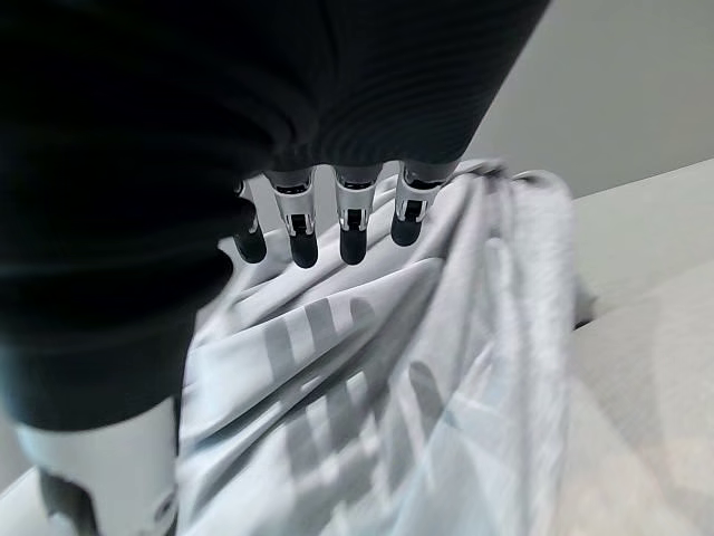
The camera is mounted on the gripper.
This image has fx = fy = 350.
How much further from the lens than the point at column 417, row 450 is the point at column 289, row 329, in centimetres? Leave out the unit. 3.2
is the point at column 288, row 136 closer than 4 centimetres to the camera No
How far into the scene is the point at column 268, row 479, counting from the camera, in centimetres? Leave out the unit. 19.6
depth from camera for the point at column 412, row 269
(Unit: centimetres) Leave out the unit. 21.9
